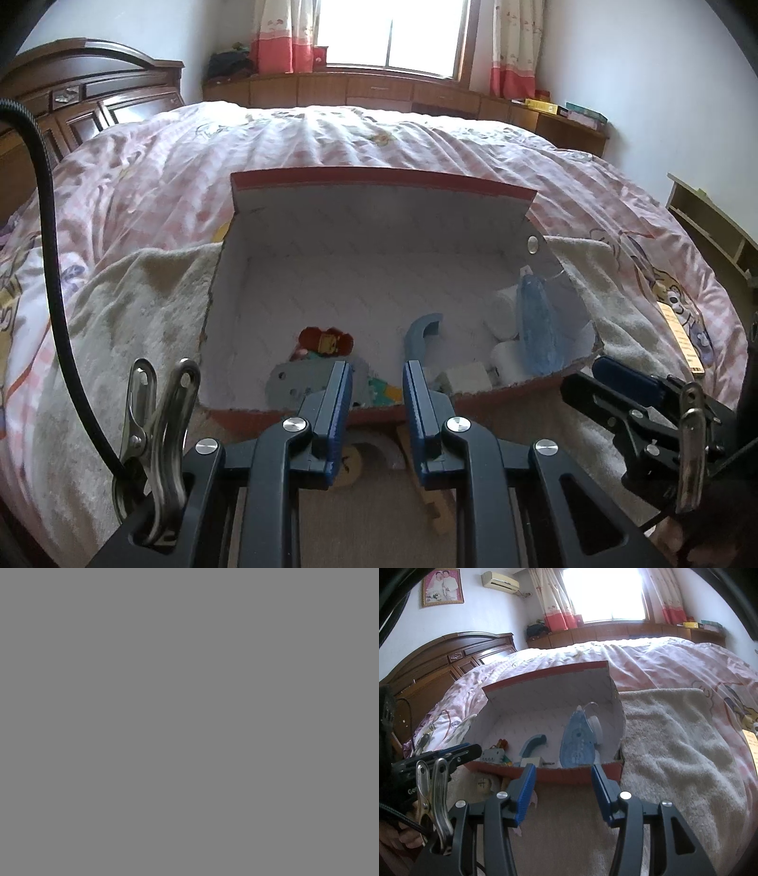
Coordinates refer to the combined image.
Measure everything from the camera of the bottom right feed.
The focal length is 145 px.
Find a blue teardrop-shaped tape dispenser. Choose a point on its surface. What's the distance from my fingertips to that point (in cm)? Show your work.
Where the fingertips would meet: pixel (563, 770), depth ~ 12.9 cm
Blue teardrop-shaped tape dispenser: pixel (578, 743), depth ~ 16.5 cm
Forward = object depth - fingertip depth = 16.5 - 12.9 = 3.6 cm
Right of the fingertips ~ 1.7 cm
Down from the fingertips ~ -2.1 cm
Straight-line distance = sqrt(forward**2 + right**2 + down**2) = sqrt(3.6**2 + 1.7**2 + (-2.1)**2) = 4.5 cm
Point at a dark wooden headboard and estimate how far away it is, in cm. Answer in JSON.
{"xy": [449, 662], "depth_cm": 87.4}
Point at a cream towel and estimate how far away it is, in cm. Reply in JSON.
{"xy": [675, 739], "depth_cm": 16.8}
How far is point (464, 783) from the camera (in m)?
0.22
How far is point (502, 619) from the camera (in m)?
1.50
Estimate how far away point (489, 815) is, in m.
0.06
